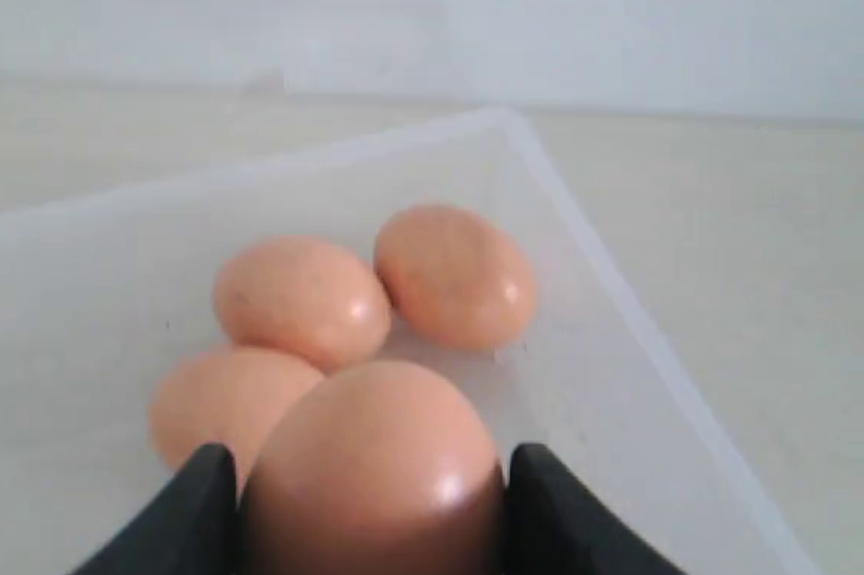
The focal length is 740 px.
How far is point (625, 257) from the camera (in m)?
0.28
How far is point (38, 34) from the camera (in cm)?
37.0
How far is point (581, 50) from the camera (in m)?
0.33
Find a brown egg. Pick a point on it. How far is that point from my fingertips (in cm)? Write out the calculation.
Where the fingertips would meet: pixel (374, 499), depth ≈ 12.0 cm
Brown egg: pixel (374, 497), depth ≈ 10.3 cm
Ahead = object depth − fingertip depth = 10.3 − 12.0 = -1.7 cm
Right of the fingertips ≈ 0.0 cm
Down from the fingertips ≈ -0.5 cm
Total distance = √(ahead² + right² + down²) = √((-1.7)² + 0.0² + (-0.5)²) = 1.8 cm
